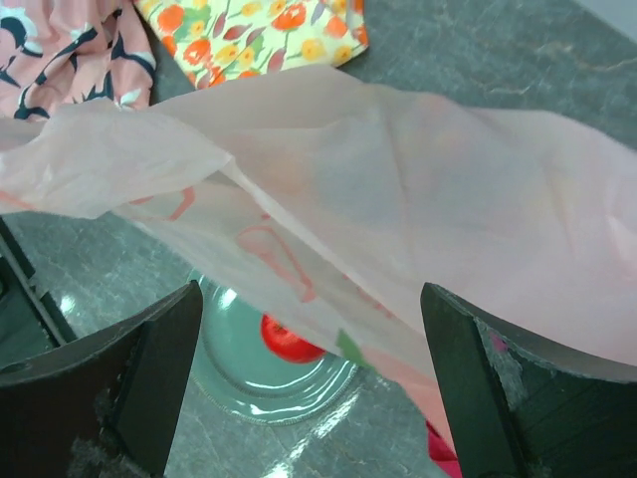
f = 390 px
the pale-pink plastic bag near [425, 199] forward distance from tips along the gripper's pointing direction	204 millimetres
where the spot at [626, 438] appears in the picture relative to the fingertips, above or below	below
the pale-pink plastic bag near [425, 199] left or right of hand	right
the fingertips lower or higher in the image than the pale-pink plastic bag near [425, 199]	lower
